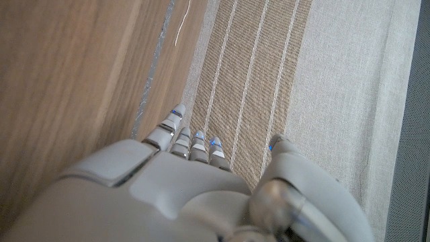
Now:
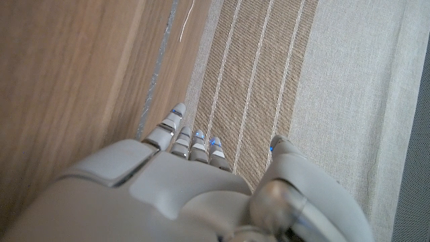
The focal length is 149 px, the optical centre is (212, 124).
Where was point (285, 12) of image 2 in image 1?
[279, 18]
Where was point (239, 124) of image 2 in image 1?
[234, 127]
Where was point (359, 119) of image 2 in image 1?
[351, 122]
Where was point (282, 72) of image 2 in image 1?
[276, 77]
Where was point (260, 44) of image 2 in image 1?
[254, 49]
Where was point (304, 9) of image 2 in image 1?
[296, 16]
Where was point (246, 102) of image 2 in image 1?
[241, 105]
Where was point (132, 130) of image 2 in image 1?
[125, 134]
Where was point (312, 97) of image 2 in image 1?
[305, 101]
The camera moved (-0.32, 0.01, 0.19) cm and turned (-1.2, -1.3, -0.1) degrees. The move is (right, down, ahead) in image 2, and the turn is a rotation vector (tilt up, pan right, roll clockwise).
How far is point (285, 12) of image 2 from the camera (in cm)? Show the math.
In image 1: (279, 18)
Lens distortion: small, but non-square pixels can throw off triangulation
Estimated depth: about 51.3 cm
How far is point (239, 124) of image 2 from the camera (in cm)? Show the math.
In image 1: (234, 127)
Lens distortion: small
With the camera's turn undone = (234, 127) rotated by (1.2, 1.3, 0.1) degrees = (237, 124)
Parallax in x = 237 - 239 = -2 px, too small to triangulate
Estimated depth: about 47.8 cm
